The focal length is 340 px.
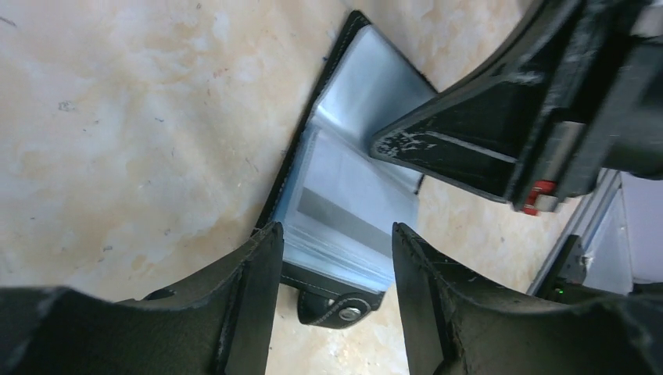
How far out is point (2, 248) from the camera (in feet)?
0.37

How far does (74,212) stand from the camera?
12.5cm

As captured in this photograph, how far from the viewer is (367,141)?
205mm

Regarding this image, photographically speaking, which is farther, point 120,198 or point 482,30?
point 482,30

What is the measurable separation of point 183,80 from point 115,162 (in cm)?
4.5

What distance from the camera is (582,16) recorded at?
5.02 inches

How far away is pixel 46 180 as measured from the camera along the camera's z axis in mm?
120

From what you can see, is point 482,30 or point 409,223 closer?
point 409,223

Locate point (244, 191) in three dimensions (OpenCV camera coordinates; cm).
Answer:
(-4.5, 0.2, 16.5)

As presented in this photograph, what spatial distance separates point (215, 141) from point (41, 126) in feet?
0.20

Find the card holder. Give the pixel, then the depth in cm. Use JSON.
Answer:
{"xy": [328, 187], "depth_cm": 17.5}

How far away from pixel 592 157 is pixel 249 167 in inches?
6.06

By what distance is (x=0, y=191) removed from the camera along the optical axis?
11.3 centimetres

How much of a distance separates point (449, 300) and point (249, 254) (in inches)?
2.35

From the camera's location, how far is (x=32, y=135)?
0.12 m

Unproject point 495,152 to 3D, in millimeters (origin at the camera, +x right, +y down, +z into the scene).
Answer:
(80, -18, 171)

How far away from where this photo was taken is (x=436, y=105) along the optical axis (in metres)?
0.17

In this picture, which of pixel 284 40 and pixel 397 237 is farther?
pixel 284 40
